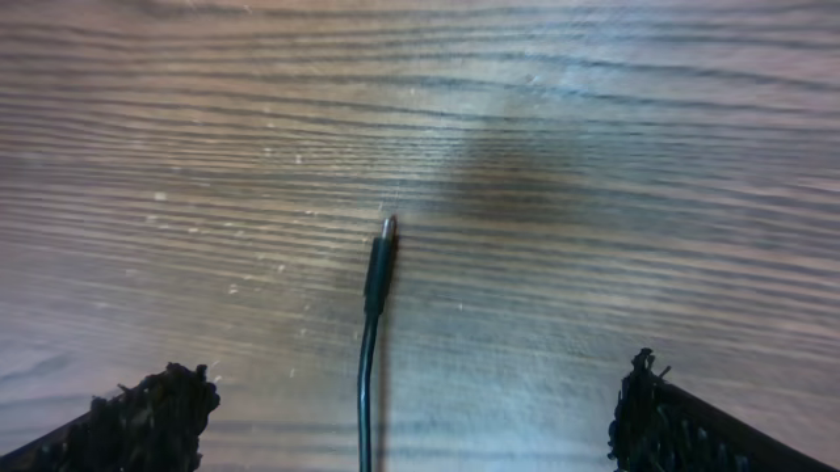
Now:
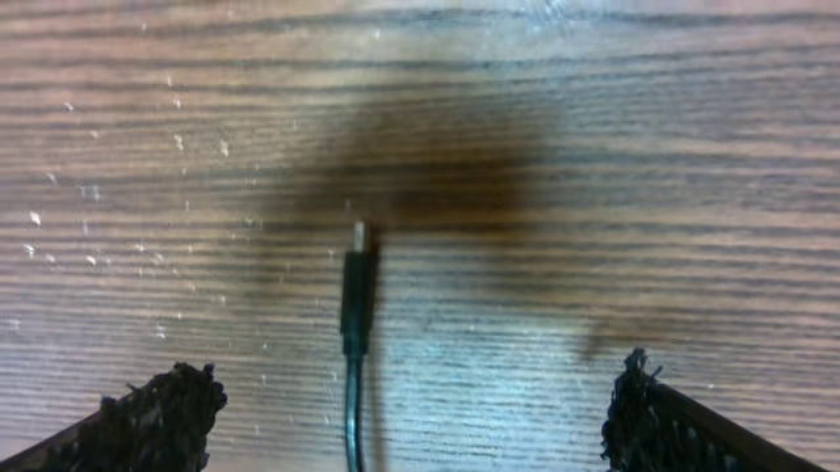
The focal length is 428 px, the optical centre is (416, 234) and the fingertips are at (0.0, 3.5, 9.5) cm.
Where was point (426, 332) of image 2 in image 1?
[427, 307]
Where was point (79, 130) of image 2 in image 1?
[200, 138]
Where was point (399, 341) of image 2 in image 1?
[407, 312]
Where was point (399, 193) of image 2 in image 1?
[419, 201]
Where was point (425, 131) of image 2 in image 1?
[439, 159]
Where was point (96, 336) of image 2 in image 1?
[184, 287]
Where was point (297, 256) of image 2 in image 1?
[339, 240]
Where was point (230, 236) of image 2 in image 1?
[293, 222]
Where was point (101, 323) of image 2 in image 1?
[190, 277]
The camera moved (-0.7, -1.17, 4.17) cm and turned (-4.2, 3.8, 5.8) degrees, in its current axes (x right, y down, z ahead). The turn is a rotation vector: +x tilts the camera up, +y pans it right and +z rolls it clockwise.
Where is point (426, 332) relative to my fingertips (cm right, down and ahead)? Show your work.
Same point in image 1: (427, 307)
Lens distortion: small
Corrected for the turn = (427, 307) rotated by (4.2, -3.8, -5.8) degrees = (404, 275)
Parallax in y = 275 - 332 = -57 px
Pixels from centre = 275 - 234 = 41 px
Depth = (focal length × move down - pixels from centre × move ahead) / parallax = (428 × (-1.17) - 41 × 4.17) / (-57) = (-500.76 - 170.97) / (-57) = -671.73 / (-57) = 11.8 cm
Right of the camera = (x - centre x) × depth / focal length = (426 - 416) × 11.8 / 428 = 0.3 cm
Down from the camera = (y - centre y) × depth / focal length = (332 - 234) × 11.8 / 428 = 2.7 cm
From the fingertips = (right, down, depth) - fingertips = (0.3, 2.7, 11.8) - (0.0, 3.5, 9.5) = (0.3, -0.8, 2.3) cm
Would the fingertips close on that exact spot? no
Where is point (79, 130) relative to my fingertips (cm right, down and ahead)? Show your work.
Same point in image 1: (200, 138)
Lens distortion: small
Corrected for the turn = (200, 138) rotated by (4.2, -3.8, -5.8) degrees = (148, 125)
Parallax in x = 148 - 79 = 69 px
Pixels from centre = 148 - 416 = -268 px
Depth = (focal length × move right - pixels from centre × move ahead) / parallax = (428 × (-0.7) - (-268) × 4.17) / 69 = (-299.6 - (-1117.56)) / 69 = 817.96 / 69 = 11.9 cm
Right of the camera = (x - centre x) × depth / focal length = (79 - 416) × 11.9 / 428 = -9.4 cm
Down from the camera = (y - centre y) × depth / focal length = (130 - 234) × 11.9 / 428 = -2.9 cm
From the fingertips = (right, down, depth) - fingertips = (-9.4, -2.9, 11.9) - (0.0, 3.5, 9.5) = (-9.4, -6.4, 2.4) cm
Would the fingertips close on that exact spot? no
